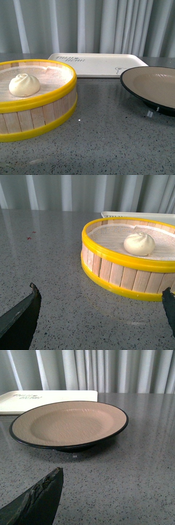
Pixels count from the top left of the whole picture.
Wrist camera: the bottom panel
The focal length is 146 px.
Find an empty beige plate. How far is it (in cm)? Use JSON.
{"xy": [69, 423], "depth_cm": 33.0}
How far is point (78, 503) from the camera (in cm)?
17.7
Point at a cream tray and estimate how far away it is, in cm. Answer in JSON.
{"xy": [12, 404], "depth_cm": 50.7}
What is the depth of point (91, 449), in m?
0.279
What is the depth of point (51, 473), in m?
0.090
